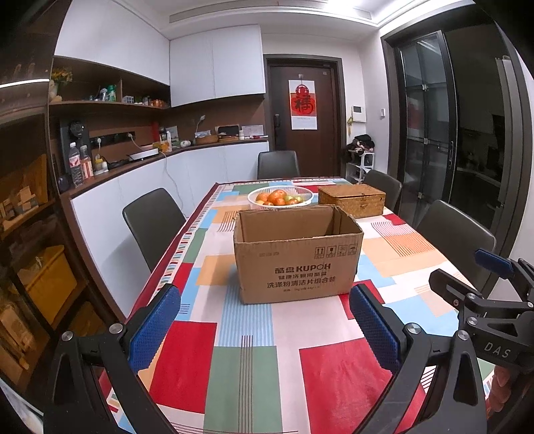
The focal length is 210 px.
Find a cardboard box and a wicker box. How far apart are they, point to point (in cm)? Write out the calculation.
Cardboard box: at (301, 252), depth: about 34.2 cm
Wicker box: at (360, 201), depth: about 70.1 cm
Difference in the image plane: about 32.7 cm
Depth difference = 70.1 - 34.2 = 35.9 cm
Straight-line distance = sqrt(difference in the image plane^2 + depth difference^2) = sqrt(32.7^2 + 35.9^2) = 48.6 cm
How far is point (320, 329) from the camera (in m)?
0.332
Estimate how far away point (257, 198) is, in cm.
85.1
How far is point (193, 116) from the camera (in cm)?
204.4
